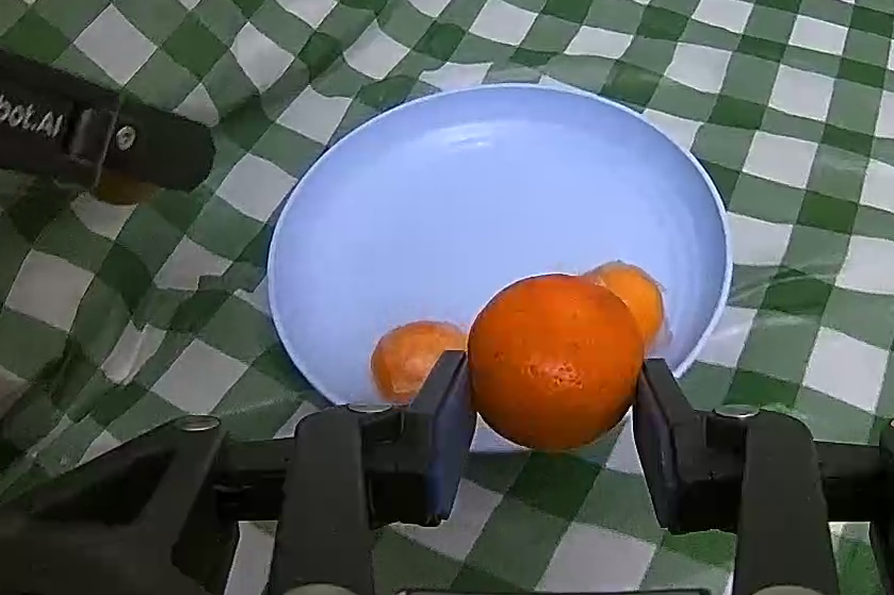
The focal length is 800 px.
Please state how far the plate located at 458,193 has to travel left/right, up/down and forward/back, in directions relative to the camera, to get to the orange located at 553,347. [cm] -> right: 4.6 cm, then down: 2.5 cm, then back: 25.0 cm
Does the orange located at 553,347 have a width above 6 cm? -> no
